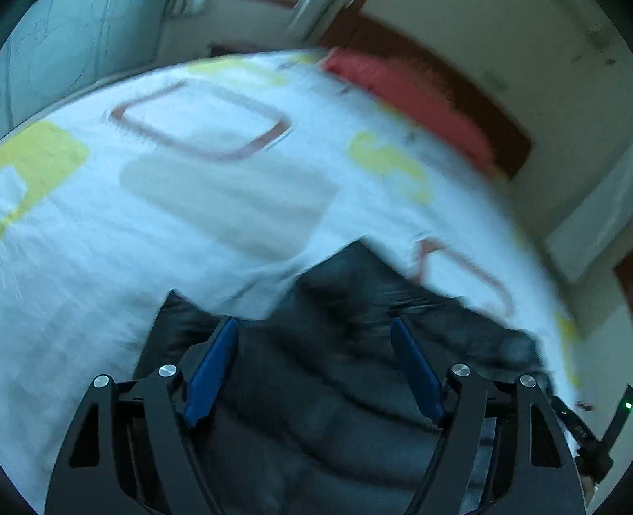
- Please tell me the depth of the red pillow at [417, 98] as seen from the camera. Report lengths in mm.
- approximately 856 millimeters
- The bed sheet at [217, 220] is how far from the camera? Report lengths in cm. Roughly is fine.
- approximately 21 centimeters
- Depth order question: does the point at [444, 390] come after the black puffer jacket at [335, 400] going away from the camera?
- no
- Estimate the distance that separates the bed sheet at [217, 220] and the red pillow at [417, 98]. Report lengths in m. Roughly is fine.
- approximately 1.05 meters
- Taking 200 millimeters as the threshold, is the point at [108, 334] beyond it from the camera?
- no
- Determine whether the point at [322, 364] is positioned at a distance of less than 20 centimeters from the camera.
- yes
